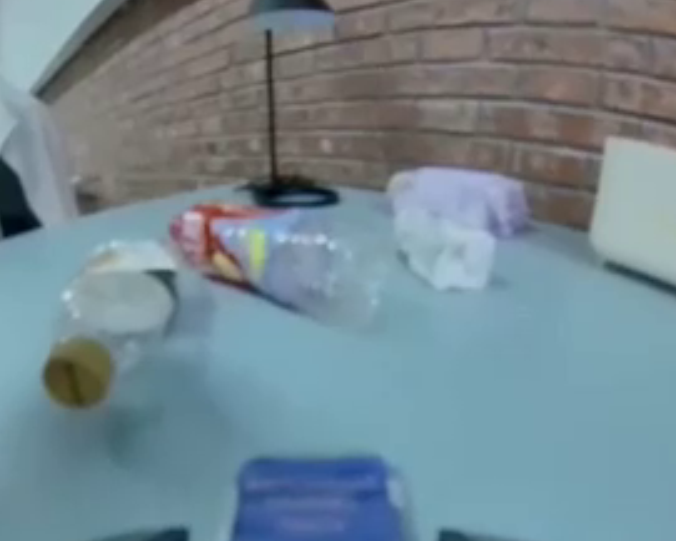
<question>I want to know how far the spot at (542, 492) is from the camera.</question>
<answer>Around 0.113 meters.</answer>
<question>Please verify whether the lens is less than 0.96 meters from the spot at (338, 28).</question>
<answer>Yep.</answer>
